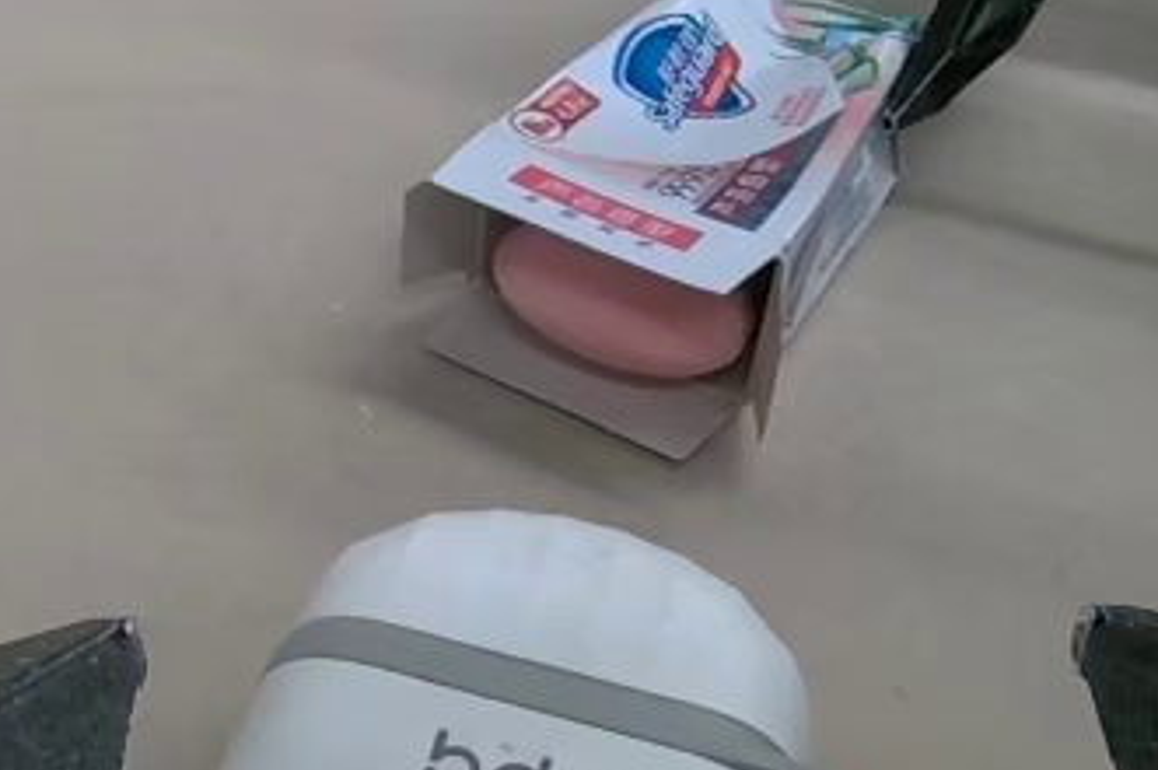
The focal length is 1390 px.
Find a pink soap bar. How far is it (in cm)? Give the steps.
Pixel: (627, 320)
Opposite edges: (496, 273), (739, 351)
Span in pixels = sqrt((739 - 496)^2 + (351 - 273)^2) = 255 px
True span ≈ 4.4 cm
Depth = focal length * true span / span in pixels = 1390 * 4.4 / 255 = 24.0 cm
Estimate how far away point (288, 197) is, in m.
0.28
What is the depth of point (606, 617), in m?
0.16
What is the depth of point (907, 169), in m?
0.32
